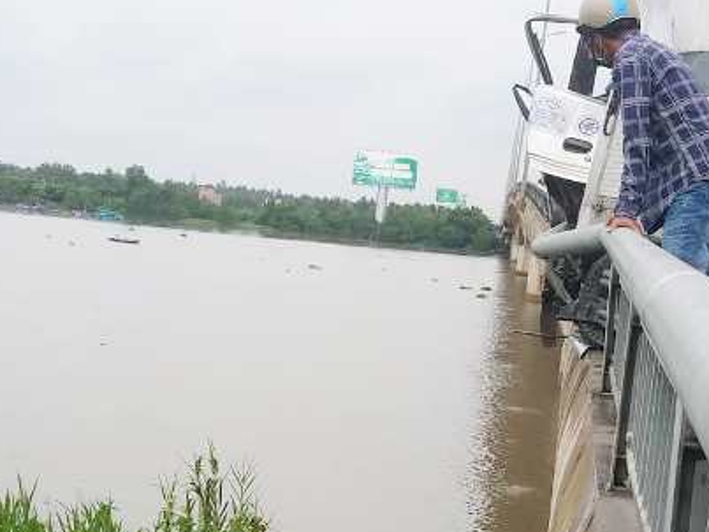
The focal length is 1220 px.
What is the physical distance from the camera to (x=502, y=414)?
735 inches

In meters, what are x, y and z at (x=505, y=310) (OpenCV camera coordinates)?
(4.40, 1.32, 35.25)

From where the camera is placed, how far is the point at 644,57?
4951 millimetres

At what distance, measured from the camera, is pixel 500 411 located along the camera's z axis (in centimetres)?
1901

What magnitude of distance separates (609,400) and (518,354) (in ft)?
66.4

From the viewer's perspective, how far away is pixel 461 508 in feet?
43.7

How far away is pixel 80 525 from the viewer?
23.7 feet

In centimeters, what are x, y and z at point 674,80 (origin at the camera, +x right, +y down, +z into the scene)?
(128, -74, 493)

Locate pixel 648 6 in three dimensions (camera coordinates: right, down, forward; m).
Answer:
(2.69, -2.35, 11.32)

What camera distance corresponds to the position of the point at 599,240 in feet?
12.6

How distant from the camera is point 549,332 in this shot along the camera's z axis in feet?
66.5

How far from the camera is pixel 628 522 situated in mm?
3373

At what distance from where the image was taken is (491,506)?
43.3ft
